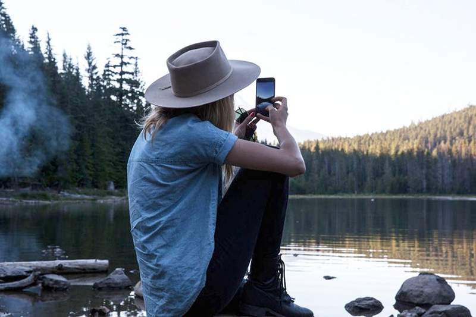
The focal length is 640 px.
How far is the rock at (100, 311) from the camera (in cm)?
779.3
